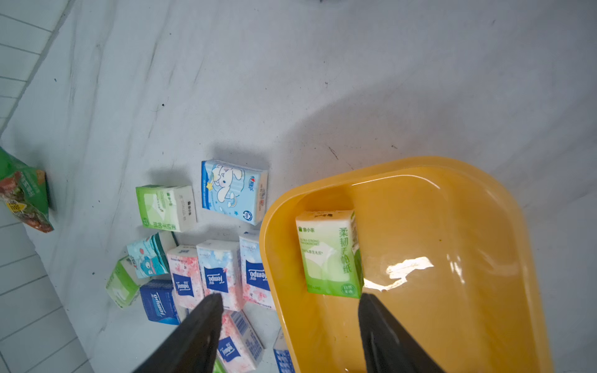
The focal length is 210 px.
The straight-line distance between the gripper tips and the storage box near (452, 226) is 15 cm.
